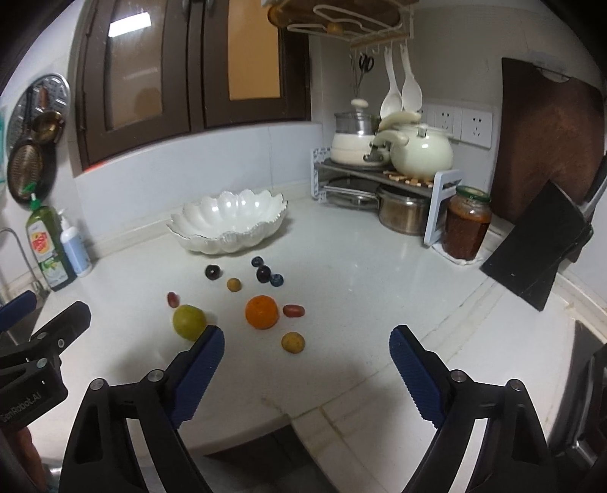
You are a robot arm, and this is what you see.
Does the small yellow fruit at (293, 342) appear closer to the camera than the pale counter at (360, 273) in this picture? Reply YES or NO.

YES.

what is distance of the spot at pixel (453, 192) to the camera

42.9cm.

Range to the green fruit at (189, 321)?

26.5cm.

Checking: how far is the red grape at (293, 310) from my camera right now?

31.8cm.

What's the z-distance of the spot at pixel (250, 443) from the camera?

19.2cm.

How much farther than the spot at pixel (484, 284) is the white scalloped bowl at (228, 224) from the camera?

22.9cm.

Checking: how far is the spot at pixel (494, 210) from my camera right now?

41.2cm.

